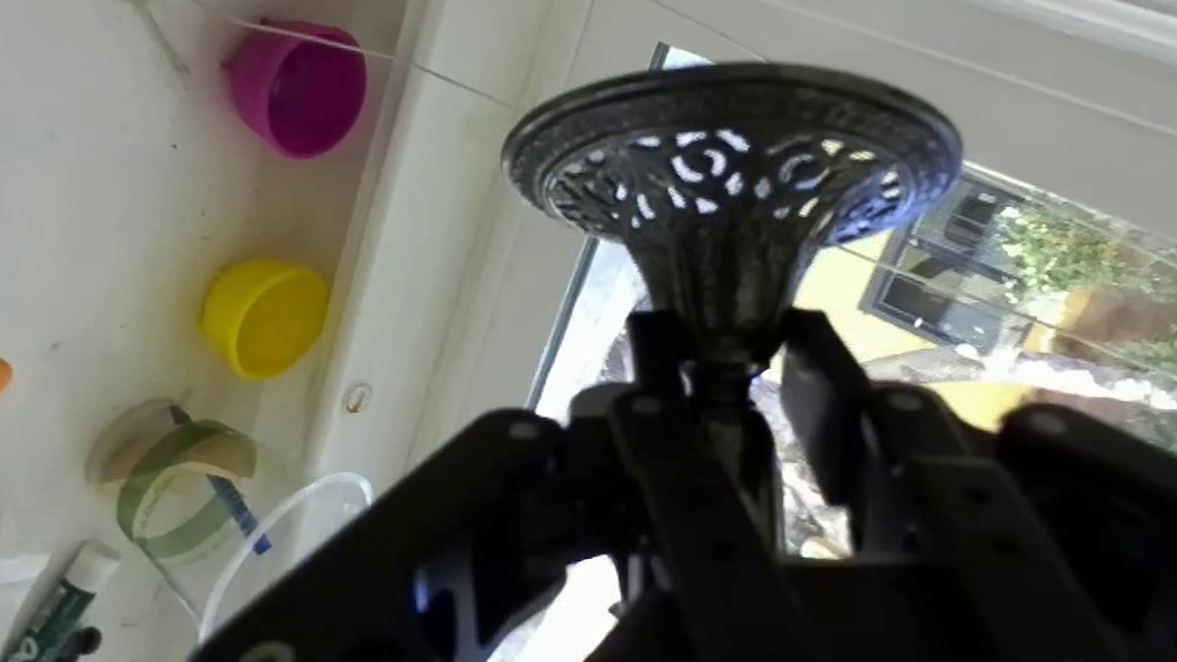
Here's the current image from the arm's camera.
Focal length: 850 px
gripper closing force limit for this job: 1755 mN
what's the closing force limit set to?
1755 mN
Check whether the purple cup near (296, 87) measures more than 3 centimetres from side to side. Answer yes or no.
Yes
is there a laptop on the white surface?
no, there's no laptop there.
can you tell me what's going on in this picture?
a black gripper is holding up a dark, flared metal-looking object near a window, with a few small items on a white surface to the left.
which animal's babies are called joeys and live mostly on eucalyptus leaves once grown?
that's the koala.
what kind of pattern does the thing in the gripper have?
it has an ornate openwork pattern with curly cut-outs.
What's the yellow cup near (265, 320)'s width (cm)?
Roughly 5.9 centimetres.
